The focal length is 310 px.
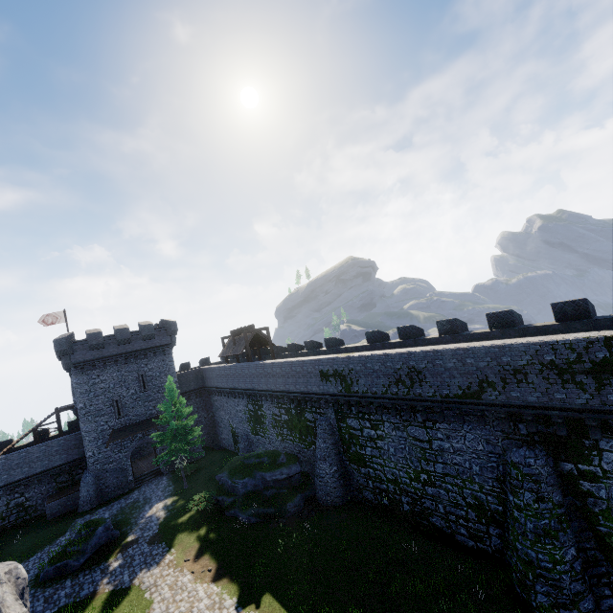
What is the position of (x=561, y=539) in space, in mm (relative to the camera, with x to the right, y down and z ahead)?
(9688, 8852, 11633)

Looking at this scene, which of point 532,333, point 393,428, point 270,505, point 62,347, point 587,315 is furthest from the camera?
point 62,347

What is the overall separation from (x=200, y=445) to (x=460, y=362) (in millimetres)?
34054

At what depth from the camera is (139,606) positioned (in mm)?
16422

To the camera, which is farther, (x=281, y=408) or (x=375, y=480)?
(x=281, y=408)

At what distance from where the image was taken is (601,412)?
10852mm

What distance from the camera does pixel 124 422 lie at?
33.3 metres

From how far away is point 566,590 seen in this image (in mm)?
11281

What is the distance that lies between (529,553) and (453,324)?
10.9 metres

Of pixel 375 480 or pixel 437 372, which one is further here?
pixel 375 480

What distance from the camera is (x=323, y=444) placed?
74.1 ft

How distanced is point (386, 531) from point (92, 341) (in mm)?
32040

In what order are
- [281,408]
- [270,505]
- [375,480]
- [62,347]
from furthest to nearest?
[62,347], [281,408], [270,505], [375,480]

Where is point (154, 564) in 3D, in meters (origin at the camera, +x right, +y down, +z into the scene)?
(-9.64, 16.40, 19.47)

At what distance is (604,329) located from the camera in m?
13.4

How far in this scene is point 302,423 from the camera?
2584 centimetres

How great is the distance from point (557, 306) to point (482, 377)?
5397 millimetres

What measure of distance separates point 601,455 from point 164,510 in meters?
29.6

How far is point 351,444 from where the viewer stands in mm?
21531

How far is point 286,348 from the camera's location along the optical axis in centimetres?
3459

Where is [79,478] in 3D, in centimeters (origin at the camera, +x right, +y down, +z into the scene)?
(-2449, 1851, 3300)

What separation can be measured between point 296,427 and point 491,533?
15.3m

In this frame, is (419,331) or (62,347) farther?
(62,347)
